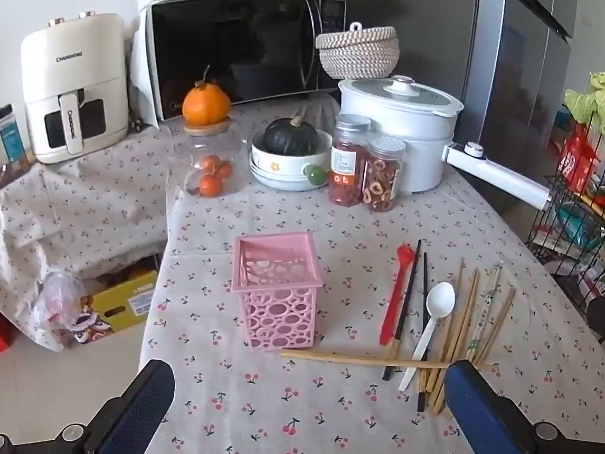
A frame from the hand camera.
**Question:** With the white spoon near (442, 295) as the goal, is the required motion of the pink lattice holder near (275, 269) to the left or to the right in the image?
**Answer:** right

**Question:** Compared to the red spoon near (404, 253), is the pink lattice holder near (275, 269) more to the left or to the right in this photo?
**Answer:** left

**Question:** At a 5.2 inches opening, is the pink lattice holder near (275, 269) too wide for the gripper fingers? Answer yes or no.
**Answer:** no

